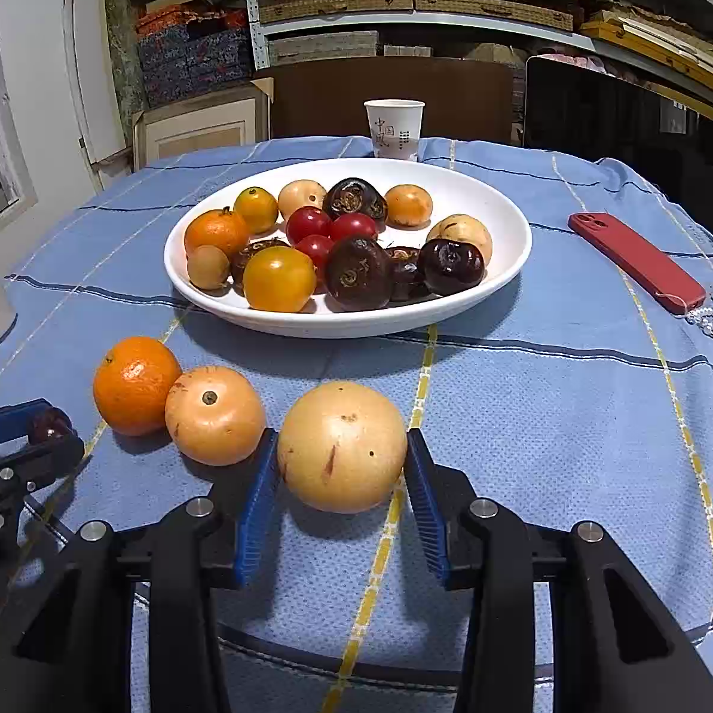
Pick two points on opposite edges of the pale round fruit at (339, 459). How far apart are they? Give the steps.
Actual size: about 4.2 cm
Edges: (330, 512), (354, 382)
Size in the image = sqrt((354 - 330)^2 + (512 - 382)^2) = 132 px
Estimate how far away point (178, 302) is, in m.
0.24
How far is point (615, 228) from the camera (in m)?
0.27
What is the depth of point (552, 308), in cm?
20.8
